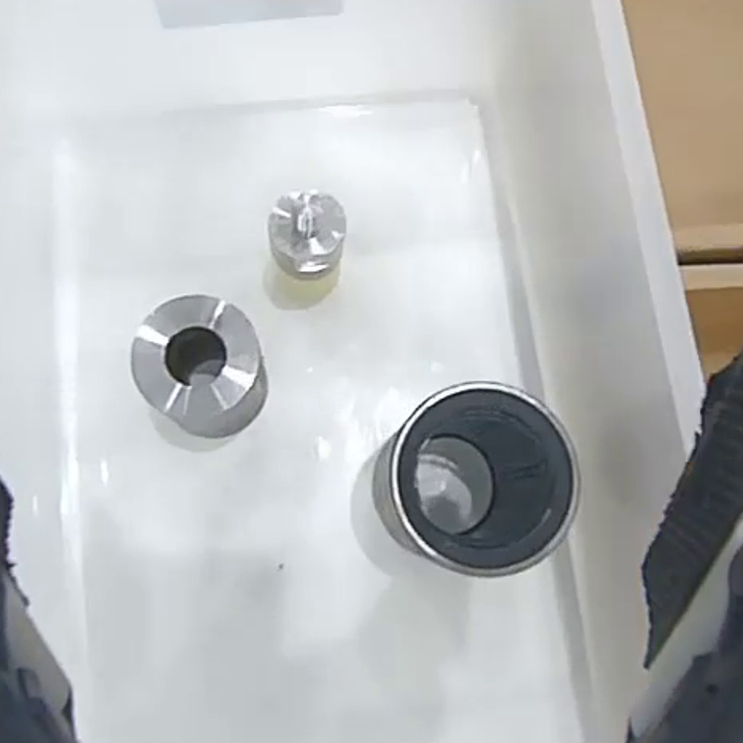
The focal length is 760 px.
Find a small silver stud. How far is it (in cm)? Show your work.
Location: (302, 230)
Endpoints: (307, 191), (307, 280)
Size in pixels = 280 - 191 = 89 px
Real size ≈ 3.0 cm
Depth = focal length × real size / size in pixels = 760 × 3.0 / 89 = 25.6 cm
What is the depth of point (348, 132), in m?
0.301
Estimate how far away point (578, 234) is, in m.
0.237
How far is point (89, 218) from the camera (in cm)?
28.6
